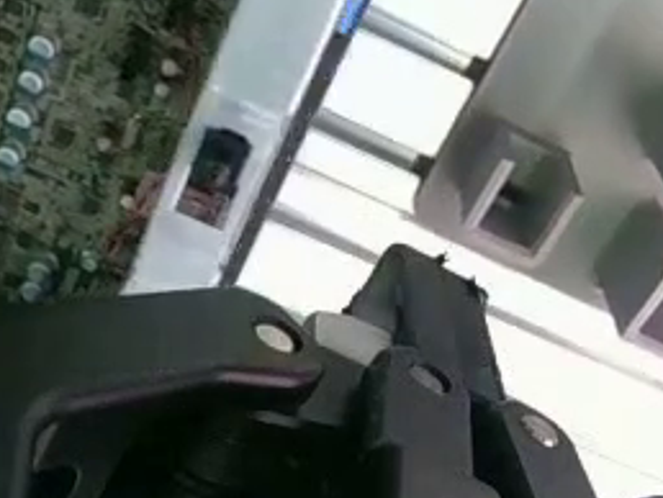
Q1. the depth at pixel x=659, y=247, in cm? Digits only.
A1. 35.0

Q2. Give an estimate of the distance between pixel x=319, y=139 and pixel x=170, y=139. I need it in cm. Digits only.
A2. 5.5

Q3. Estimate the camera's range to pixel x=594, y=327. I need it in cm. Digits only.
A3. 40.0

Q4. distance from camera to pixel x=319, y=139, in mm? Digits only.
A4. 372

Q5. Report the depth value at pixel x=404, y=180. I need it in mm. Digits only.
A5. 377

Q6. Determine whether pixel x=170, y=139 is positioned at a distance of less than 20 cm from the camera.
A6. no

